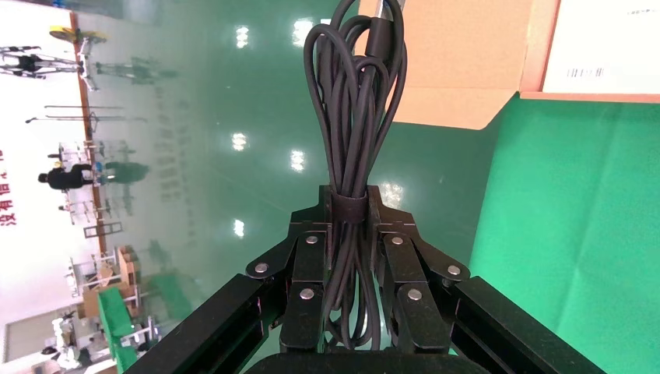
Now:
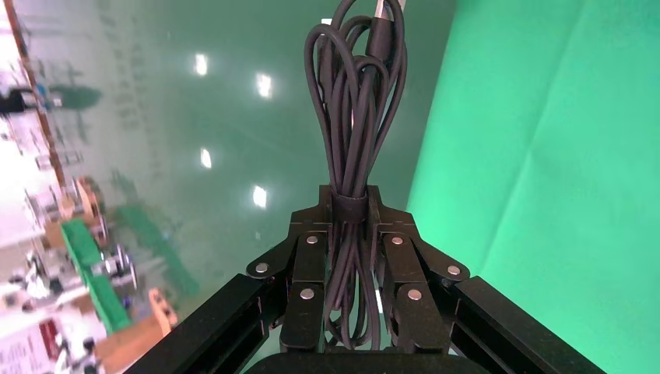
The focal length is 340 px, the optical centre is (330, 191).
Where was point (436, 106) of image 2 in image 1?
[484, 217]
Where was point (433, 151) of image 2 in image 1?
[484, 256]
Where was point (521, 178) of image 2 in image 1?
[573, 287]
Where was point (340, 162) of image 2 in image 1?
on the gripper
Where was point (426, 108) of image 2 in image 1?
[474, 218]
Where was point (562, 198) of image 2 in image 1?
[616, 309]
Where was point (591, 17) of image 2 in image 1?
[619, 157]
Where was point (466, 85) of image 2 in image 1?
[511, 201]
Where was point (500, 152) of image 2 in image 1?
[549, 262]
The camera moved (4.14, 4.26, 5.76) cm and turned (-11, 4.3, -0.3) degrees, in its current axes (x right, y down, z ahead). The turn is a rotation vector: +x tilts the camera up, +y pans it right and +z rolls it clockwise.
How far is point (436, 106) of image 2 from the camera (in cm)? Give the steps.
In image 1: (484, 217)
Lens distortion: small
Corrected for the turn = (484, 217) rotated by (11, -4.3, 0.3) degrees = (455, 152)
Parallax in y = 152 - 106 = 46 px
Pixels from centre = 152 - 191 = -39 px
Depth = (focal length * move down - pixels from centre * move ahead) / parallax = (340 * 4.26 - (-39) * 5.76) / 46 = (1448.4 - (-224.64)) / 46 = 1673.04 / 46 = 36.4 cm
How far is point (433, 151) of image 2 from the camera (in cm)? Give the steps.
In image 1: (484, 256)
Lens distortion: small
Corrected for the turn = (484, 256) rotated by (11, -4.3, 0.3) degrees = (452, 190)
Parallax in y = 190 - 151 = 39 px
Pixels from centre = 190 - 191 = -1 px
Depth = (focal length * move down - pixels from centre * move ahead) / parallax = (340 * 4.26 - (-1) * 5.76) / 39 = (1448.4 - (-5.76)) / 39 = 1454.16 / 39 = 37.3 cm
